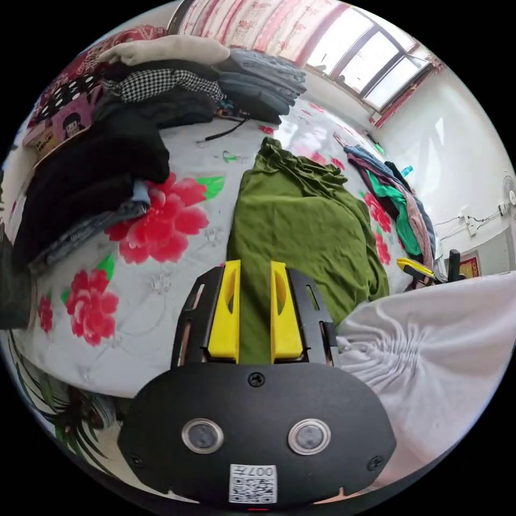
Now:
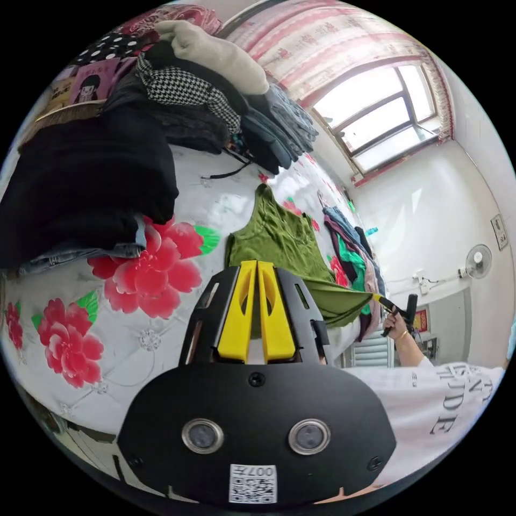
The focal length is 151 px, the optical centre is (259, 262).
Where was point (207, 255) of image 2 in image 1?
[212, 199]
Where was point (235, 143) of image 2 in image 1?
[225, 108]
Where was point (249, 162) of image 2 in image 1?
[245, 119]
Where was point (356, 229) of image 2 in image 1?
[387, 164]
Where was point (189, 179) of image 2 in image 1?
[184, 146]
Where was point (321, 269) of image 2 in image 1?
[352, 203]
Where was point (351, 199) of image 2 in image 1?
[376, 142]
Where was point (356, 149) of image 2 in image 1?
[363, 90]
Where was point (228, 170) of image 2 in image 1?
[224, 130]
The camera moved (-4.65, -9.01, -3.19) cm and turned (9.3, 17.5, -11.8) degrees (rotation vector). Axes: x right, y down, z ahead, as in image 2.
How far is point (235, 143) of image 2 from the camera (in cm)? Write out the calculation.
Same point in image 1: (225, 108)
Lens distortion: too large to triangulate
Depth by eye ~ 45.6 cm
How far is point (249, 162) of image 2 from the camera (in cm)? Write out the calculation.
Same point in image 1: (245, 119)
Lens distortion: too large to triangulate
Depth by eye ~ 50.6 cm
